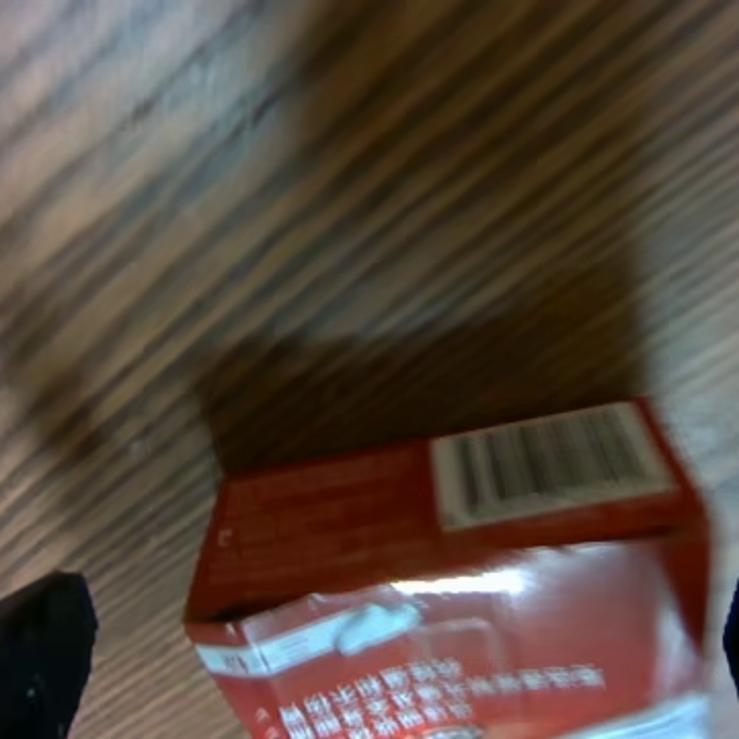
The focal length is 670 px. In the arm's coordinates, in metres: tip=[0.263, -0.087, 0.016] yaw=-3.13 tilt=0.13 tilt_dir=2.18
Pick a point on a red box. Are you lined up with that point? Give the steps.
Red box: at (450, 588)
Going straight down, the gripper lands at: (398, 611)
Error right in the picture ≈ 0.006 m
Error up in the picture ≈ 0.011 m
Picture right, in the arm's axes = (cos(yaw), sin(yaw)) = (cos(-3.13), sin(-3.13)) = (-1.000, -0.012)
Picture up, in the arm's axes = (-sin(yaw), cos(yaw)) = (0.012, -1.000)
Move = error right × picture right + error up × picture up = 0.006 × (-1.000, -0.012) + 0.011 × (0.012, -1.000) = (-0.006, -0.011) m
New position = tip + move = (0.263, -0.087) + (-0.006, -0.011) = (0.257, -0.098) m
Distance to move = √((-0.006)² + (-0.011)²) = 0.013 m
Lined up (within 0.02 m)? 0.013 < 0.02, so yes
